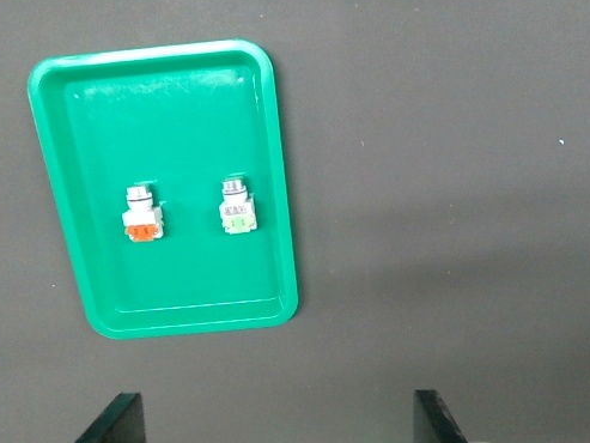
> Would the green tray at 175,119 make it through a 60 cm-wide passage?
yes
